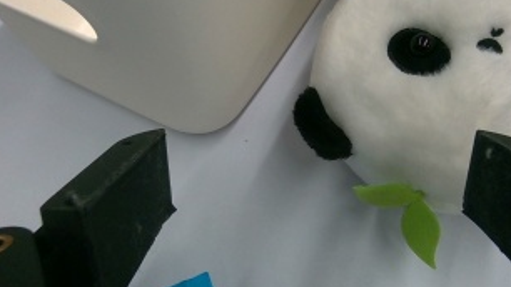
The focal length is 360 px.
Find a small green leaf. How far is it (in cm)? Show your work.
Location: (419, 219)
Opposite edges: (409, 204), (435, 256)
Span in pixels = √((435 − 409)² + (256 − 204)²) = 58 px
True span ≈ 2.9 cm
Distance = focal length × true span ÷ span in pixels = 360 × 2.9 ÷ 58 = 18.0 cm
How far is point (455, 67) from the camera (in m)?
0.14
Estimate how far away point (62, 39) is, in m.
0.20
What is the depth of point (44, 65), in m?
0.28
